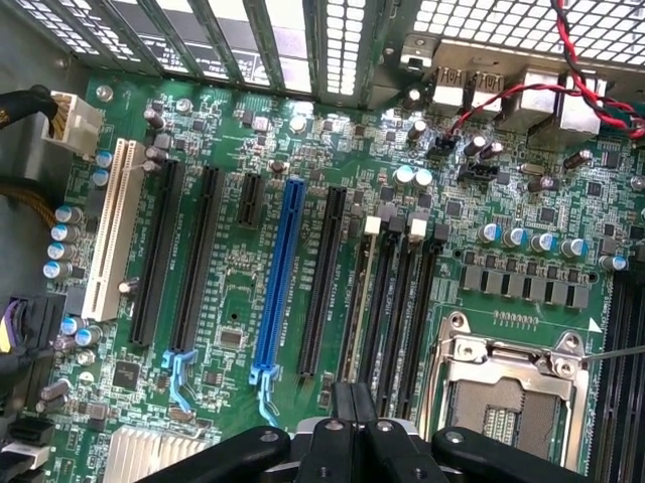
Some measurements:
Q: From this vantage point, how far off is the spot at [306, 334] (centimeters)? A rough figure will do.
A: 19
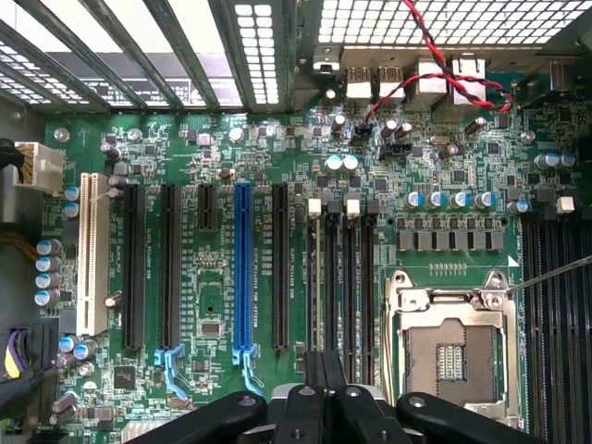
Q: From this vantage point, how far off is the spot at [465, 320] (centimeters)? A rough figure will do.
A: 20
